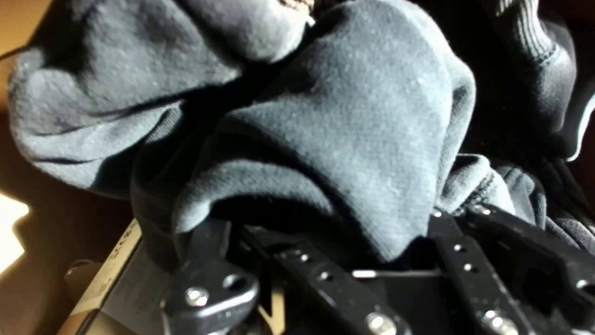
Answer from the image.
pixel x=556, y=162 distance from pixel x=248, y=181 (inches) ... 9
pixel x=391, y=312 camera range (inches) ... 3
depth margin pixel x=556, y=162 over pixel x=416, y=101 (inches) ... 5
